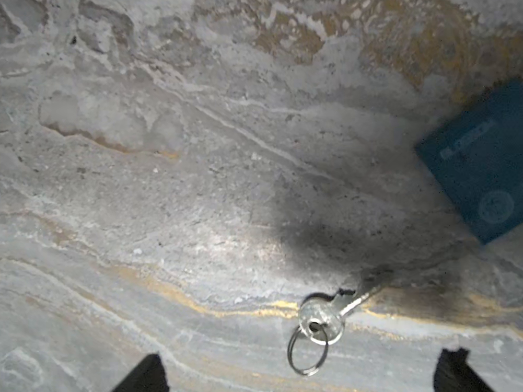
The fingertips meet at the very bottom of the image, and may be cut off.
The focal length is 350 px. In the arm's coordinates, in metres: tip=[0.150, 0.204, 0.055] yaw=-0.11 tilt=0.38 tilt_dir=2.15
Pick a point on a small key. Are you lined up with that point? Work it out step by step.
Small key: at (324, 317)
Going straight down, the gripper lands at: (326, 288)
Offset right in the picture ≈ -0.001 m
Offset up in the picture ≈ -0.012 m
Picture right, in the arm's axes = (cos(yaw), sin(yaw)) = (cos(-0.11), sin(-0.11)) = (0.994, -0.110)
Picture up, in the arm's axes = (-sin(yaw), cos(yaw)) = (0.110, 0.994)
Move = offset right × picture right + offset up × picture up = -0.001 × (0.994, -0.110) + (-0.012) × (0.110, 0.994) = (-0.002, -0.012) m
Goal = tip + move = (0.150, 0.204) + (-0.002, -0.012) = (0.148, 0.192) m
Distance to move = √((-0.002)² + (-0.012)²) = 0.012 m
Lined up (within 0.02 m)? 0.012 < 0.02, so yes
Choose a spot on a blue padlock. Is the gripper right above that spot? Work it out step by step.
Blue padlock: at (503, 162)
Going straight down, the gripper lands at: (326, 288)
Offset right in the picture ≈ 0.055 m
Offset up in the picture ≈ 0.050 m
Picture right, in the arm's axes = (cos(yaw), sin(yaw)) = (cos(-0.11), sin(-0.11)) = (0.994, -0.110)
Picture up, in the arm's axes = (-sin(yaw), cos(yaw)) = (0.110, 0.994)
Move = offset right × picture right + offset up × picture up = 0.055 × (0.994, -0.110) + 0.050 × (0.110, 0.994) = (0.060, 0.044) m
Goal = tip + move = (0.150, 0.204) + (0.060, 0.044) = (0.210, 0.248) m
Distance to move = √(0.060² + 0.044²) = 0.074 m
Lined up (within 0.02 m)? 0.074 ≥ 0.02, so no
